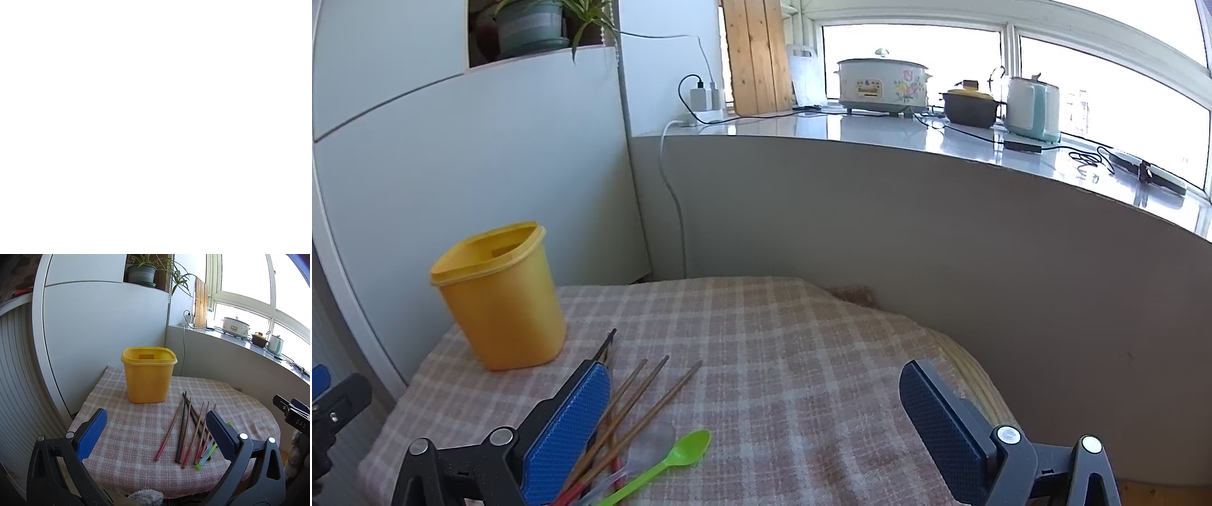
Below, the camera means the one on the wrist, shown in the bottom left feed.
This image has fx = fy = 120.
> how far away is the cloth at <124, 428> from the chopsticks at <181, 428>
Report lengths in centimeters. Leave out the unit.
14.0
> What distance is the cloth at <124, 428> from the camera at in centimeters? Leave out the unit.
26.2
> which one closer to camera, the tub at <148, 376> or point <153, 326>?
tub at <148, 376>
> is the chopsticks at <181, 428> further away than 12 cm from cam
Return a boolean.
True
